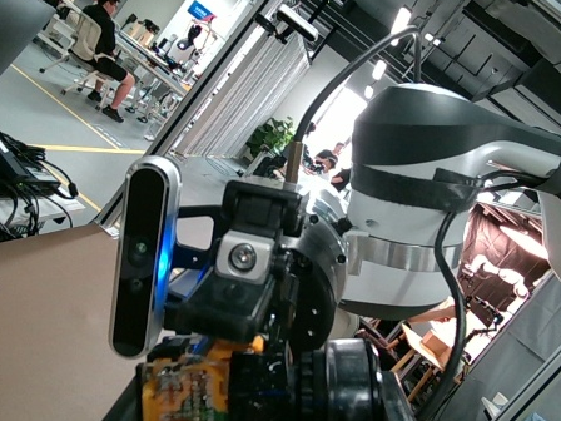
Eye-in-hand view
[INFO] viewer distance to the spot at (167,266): 175 millimetres
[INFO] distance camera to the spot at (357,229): 377 millimetres
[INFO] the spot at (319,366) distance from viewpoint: 139 millimetres
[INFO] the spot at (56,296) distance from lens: 911 millimetres
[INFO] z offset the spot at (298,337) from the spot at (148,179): 87 millimetres
